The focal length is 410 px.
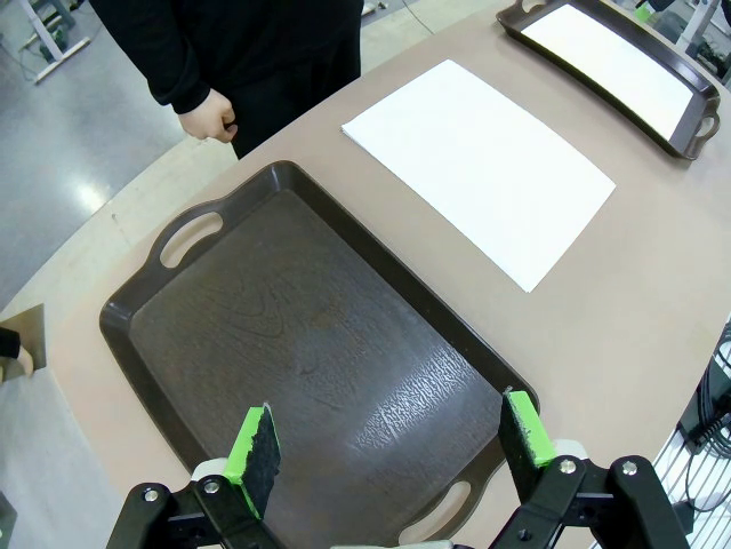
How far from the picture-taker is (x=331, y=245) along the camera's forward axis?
0.44 meters

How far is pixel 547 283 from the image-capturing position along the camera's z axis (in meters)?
0.42

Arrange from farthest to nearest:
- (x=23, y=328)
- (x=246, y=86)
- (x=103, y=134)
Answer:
(x=103, y=134), (x=23, y=328), (x=246, y=86)

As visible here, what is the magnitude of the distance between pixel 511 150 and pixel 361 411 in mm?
361

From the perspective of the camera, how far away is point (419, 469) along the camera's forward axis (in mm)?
354

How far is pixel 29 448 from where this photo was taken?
3.840 ft

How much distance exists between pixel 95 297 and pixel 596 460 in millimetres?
596

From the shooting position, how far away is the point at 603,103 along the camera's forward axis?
51.7 centimetres

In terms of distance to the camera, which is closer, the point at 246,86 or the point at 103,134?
the point at 246,86

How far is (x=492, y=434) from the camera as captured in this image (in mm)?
362

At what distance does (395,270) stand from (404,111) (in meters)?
0.23

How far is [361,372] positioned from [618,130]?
0.50 metres

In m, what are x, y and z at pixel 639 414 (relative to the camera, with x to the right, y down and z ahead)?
(0.300, 0.146, 0.363)

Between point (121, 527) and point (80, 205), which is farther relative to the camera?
point (80, 205)

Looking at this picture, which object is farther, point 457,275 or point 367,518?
point 457,275

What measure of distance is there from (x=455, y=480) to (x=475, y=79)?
514mm

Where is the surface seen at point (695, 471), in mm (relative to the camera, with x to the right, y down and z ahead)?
(522, 301, 444)

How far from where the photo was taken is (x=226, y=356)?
1.303ft

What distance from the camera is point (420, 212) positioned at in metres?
0.45

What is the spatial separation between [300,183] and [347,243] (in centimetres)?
8.9

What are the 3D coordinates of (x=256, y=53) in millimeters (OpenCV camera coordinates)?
(-168, -354, 562)

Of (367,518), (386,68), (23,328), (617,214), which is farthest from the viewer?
(23,328)

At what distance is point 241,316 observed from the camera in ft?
1.35
